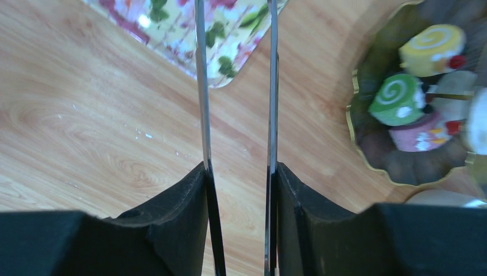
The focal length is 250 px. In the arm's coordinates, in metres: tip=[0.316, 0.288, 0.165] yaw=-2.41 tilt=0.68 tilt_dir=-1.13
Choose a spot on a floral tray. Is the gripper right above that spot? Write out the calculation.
Floral tray: at (158, 20)
Going straight down, the gripper lands at: (208, 124)
Offset right in the image ≈ -0.048 m
Offset up in the image ≈ 0.111 m
Image right, in the arm's axes = (cos(yaw), sin(yaw)) = (cos(-2.41), sin(-2.41)) = (-0.744, -0.668)
Image up, in the arm's axes = (-sin(yaw), cos(yaw)) = (0.668, -0.744)
Move = offset right * image right + offset up * image up = -0.048 * (-0.744, -0.668) + 0.111 * (0.668, -0.744) = (0.110, -0.051) m
Target = tip + move = (0.316, 0.288) + (0.110, -0.051) = (0.426, 0.237) m
Length of the move = sqrt(0.110^2 + (-0.051)^2) = 0.121 m
Lined up (within 0.02 m)? 0.121 >= 0.02, so no
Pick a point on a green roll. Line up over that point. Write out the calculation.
Green roll: at (398, 104)
Going straight down, the gripper lands at: (208, 124)
Offset right in the image ≈ 0.216 m
Offset up in the image ≈ 0.022 m
Image right, in the arm's axes = (cos(yaw), sin(yaw)) = (cos(-2.41), sin(-2.41)) = (-0.744, -0.668)
Image up, in the arm's axes = (-sin(yaw), cos(yaw)) = (0.668, -0.744)
Move = offset right * image right + offset up * image up = 0.216 * (-0.744, -0.668) + 0.022 * (0.668, -0.744) = (-0.146, -0.161) m
Target = tip + move = (0.316, 0.288) + (-0.146, -0.161) = (0.170, 0.127) m
Length of the move = sqrt((-0.146)^2 + (-0.161)^2) = 0.217 m
Lined up to begin with (within 0.02 m)? 0.217 >= 0.02, so no
